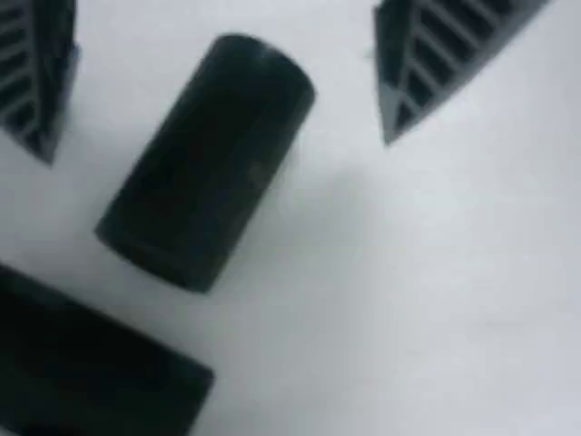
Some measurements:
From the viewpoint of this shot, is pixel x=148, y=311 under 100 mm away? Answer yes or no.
no
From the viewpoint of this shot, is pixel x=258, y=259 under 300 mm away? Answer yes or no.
yes
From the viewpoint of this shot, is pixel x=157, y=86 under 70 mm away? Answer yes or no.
no
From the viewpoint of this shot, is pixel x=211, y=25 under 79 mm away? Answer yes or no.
no
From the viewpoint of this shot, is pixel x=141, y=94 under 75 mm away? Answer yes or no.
no
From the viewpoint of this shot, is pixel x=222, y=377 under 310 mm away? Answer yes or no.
yes
